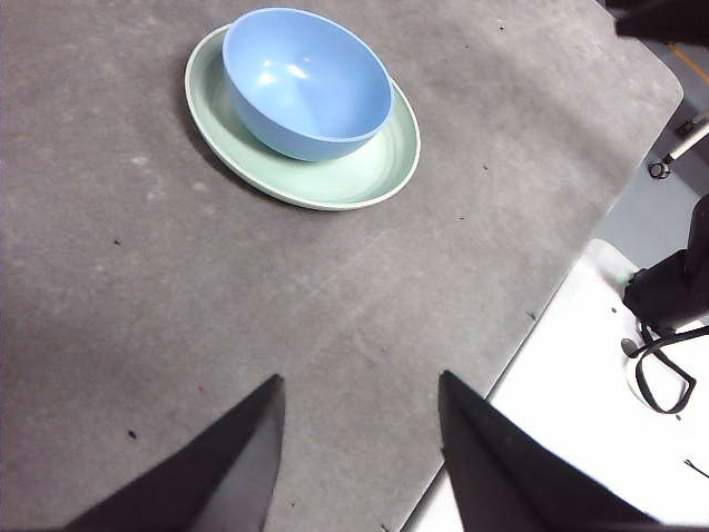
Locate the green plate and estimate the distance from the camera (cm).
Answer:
[372,175], 43.8 cm

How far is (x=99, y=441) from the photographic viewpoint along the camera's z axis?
0.899 feet

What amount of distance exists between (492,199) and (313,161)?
183 mm

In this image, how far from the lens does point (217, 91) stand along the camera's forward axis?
410 millimetres

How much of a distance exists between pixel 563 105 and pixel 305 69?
0.351 meters

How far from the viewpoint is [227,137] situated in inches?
15.51

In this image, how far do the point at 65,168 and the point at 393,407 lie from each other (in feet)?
0.892

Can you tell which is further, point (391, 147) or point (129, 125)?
point (391, 147)

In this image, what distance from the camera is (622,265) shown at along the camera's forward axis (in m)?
0.515

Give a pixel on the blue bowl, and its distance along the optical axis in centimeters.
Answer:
(305, 81), 45.0 centimeters

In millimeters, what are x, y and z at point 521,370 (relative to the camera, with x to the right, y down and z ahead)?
(134, 83, 403)

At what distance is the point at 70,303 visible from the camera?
0.986 feet

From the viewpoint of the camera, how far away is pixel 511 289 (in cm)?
44.3

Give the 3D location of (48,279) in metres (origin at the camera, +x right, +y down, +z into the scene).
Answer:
(-0.180, 0.008, 0.302)

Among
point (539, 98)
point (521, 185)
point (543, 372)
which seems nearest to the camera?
point (543, 372)

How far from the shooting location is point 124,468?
0.273 meters

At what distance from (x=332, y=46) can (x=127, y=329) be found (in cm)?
28.9

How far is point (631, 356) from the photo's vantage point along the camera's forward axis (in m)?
0.456

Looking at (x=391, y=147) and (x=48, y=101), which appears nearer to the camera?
(x=48, y=101)
